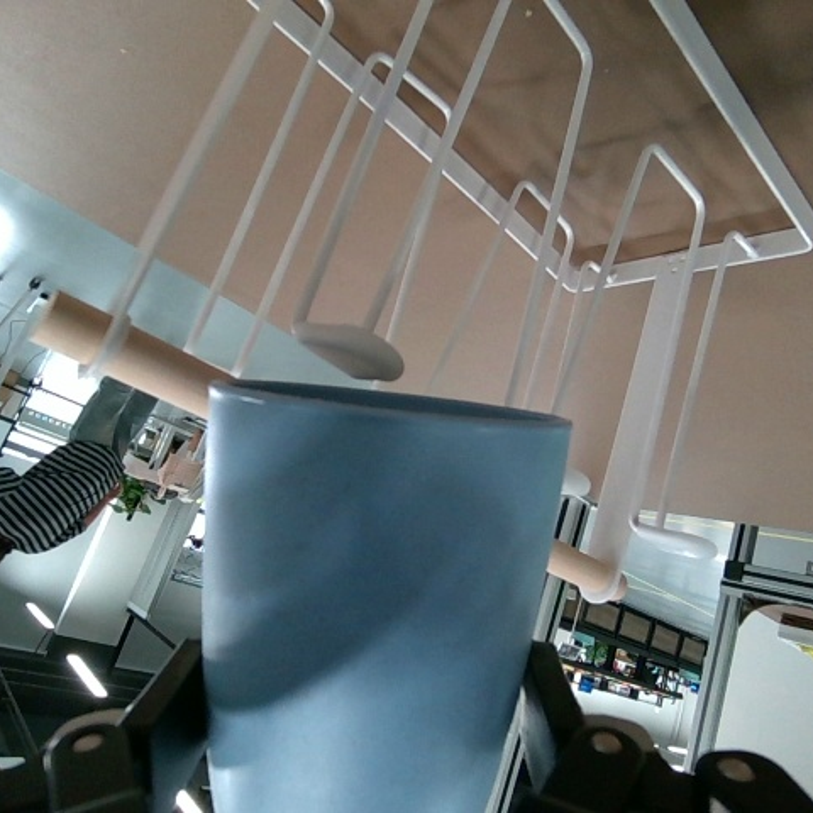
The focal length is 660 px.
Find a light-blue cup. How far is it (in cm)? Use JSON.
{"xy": [371, 578], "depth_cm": 10.4}
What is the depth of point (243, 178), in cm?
40.9
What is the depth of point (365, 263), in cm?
46.6
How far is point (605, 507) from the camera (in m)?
0.30
